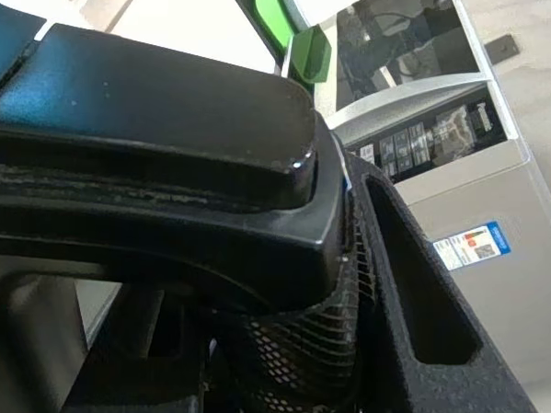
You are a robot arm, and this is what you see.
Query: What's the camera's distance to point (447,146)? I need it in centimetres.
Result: That's 55.4 centimetres.
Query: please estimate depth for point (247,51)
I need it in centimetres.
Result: About 89.0 centimetres from the camera.
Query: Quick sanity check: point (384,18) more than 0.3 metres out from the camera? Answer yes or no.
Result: Yes.
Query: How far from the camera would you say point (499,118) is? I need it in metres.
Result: Roughly 0.545 metres.
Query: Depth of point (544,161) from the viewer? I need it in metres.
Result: Estimated at 1.014 metres.
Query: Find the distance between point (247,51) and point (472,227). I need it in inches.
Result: Around 18.2 inches.
